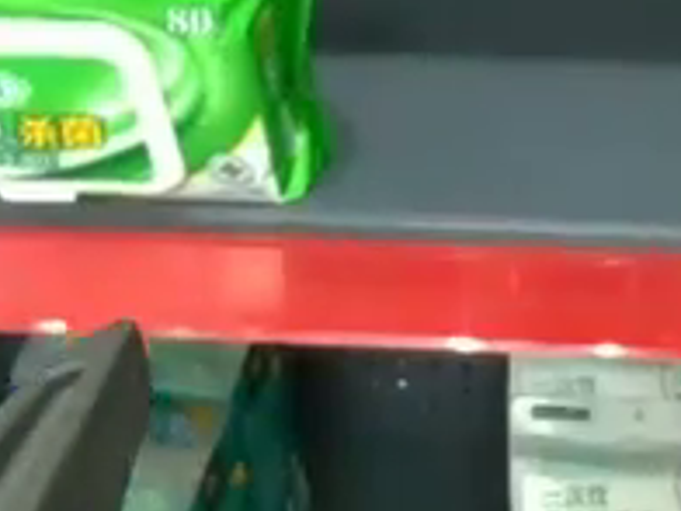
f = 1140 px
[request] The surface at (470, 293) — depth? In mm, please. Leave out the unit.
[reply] 417
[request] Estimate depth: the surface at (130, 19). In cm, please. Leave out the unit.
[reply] 38.8
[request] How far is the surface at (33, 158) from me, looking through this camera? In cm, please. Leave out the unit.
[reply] 43.2
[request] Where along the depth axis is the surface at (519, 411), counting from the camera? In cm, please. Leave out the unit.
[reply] 73.3
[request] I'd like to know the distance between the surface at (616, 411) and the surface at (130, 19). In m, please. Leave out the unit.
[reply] 0.456
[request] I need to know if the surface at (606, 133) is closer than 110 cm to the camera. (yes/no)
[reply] yes
